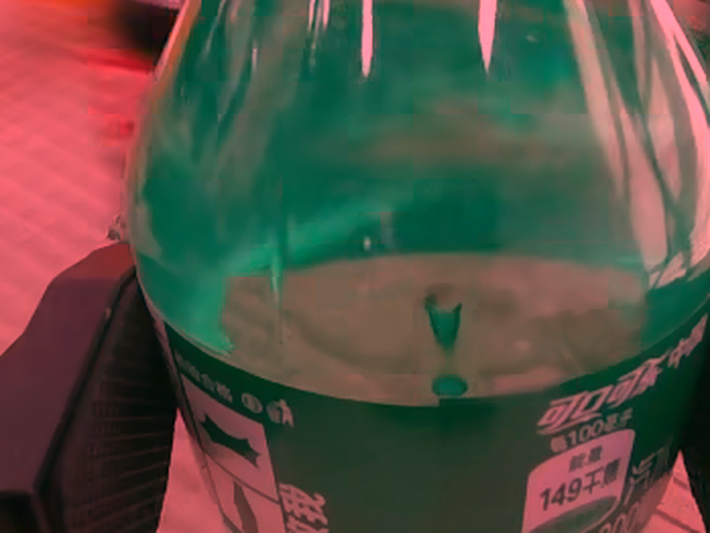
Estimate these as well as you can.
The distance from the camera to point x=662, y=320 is 6.6cm.
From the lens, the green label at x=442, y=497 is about 6.9cm away.
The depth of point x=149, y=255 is 7.0cm.
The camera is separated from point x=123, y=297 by 7.5cm.
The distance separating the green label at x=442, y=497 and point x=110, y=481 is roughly 2.8cm.
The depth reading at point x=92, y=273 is 7.8cm.
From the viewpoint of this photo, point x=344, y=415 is 6.5cm away.
